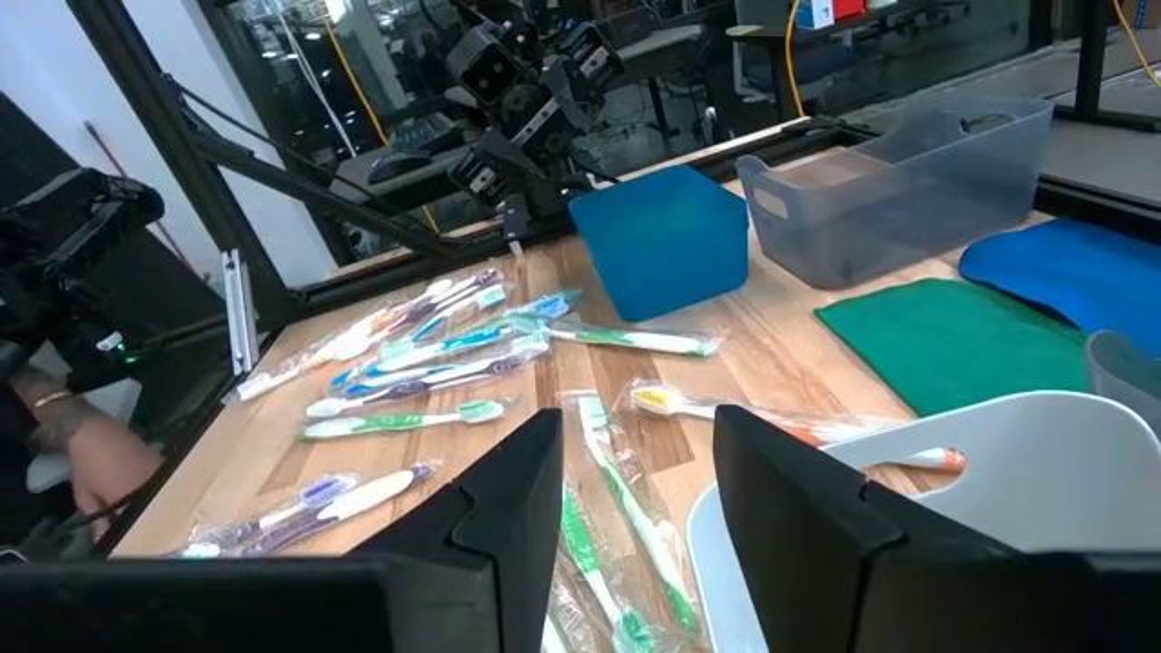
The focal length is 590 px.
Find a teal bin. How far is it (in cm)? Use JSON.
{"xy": [659, 245], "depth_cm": 45.2}
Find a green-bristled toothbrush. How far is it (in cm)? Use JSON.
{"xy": [623, 624], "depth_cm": 24.4}
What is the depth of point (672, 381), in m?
0.389
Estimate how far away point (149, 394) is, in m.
0.635
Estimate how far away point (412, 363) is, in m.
0.518
